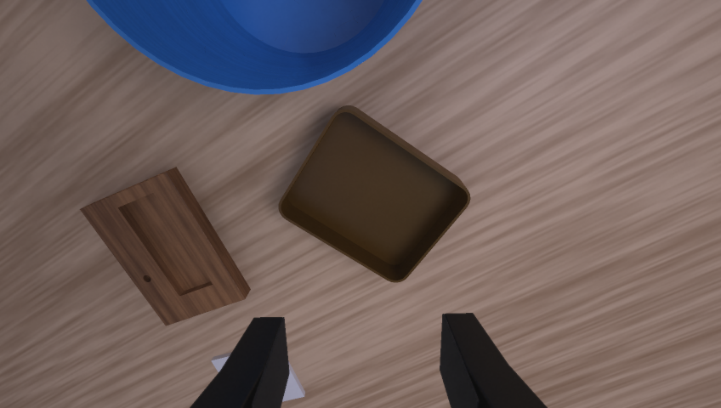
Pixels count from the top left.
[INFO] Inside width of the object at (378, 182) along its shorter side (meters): 0.086 m
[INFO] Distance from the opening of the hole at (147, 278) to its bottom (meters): 0.005 m
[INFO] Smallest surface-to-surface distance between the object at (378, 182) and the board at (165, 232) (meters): 0.066 m
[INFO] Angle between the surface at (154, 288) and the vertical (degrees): 90 deg
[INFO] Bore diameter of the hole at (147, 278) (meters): 0.006 m
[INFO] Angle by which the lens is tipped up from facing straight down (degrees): 21 deg
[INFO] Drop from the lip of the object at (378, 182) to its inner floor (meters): 0.022 m
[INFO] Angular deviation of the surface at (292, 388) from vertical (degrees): 90 deg
